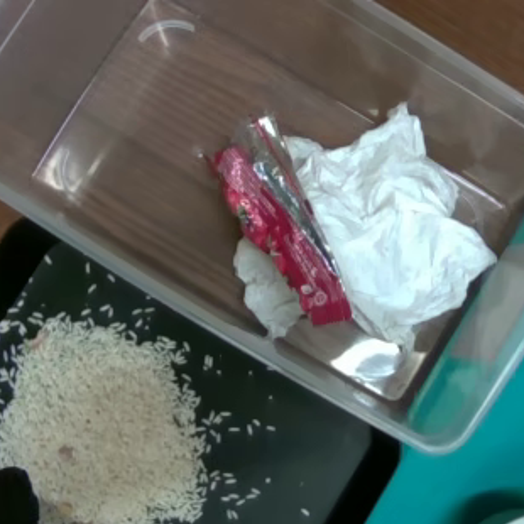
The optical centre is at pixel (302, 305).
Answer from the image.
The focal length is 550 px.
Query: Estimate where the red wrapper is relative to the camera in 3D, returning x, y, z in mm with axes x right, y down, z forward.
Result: (-29, -84, 323)
